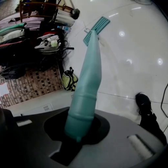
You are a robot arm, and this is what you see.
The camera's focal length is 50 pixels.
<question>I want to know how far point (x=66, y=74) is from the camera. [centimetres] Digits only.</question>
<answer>81.5</answer>
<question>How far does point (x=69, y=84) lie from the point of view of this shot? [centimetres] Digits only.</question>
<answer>73.6</answer>
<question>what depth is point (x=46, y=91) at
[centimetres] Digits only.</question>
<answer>80.8</answer>
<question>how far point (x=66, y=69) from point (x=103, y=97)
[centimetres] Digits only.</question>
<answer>79.5</answer>
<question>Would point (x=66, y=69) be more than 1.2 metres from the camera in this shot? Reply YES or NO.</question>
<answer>NO</answer>
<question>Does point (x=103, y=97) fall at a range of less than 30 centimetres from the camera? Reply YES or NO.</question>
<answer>NO</answer>
